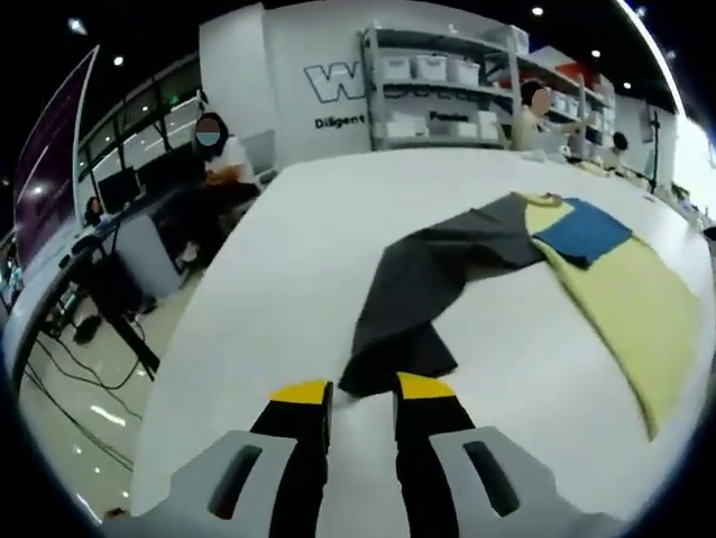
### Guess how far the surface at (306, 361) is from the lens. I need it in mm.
Roughly 157 millimeters

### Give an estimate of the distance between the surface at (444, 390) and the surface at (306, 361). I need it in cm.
Roughly 10.6 centimeters

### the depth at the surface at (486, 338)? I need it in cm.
Roughly 15.0 centimeters

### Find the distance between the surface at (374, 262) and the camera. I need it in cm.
Roughly 24.6 centimeters

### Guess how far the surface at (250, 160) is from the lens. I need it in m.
Roughly 1.657 meters

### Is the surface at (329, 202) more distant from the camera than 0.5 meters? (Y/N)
N

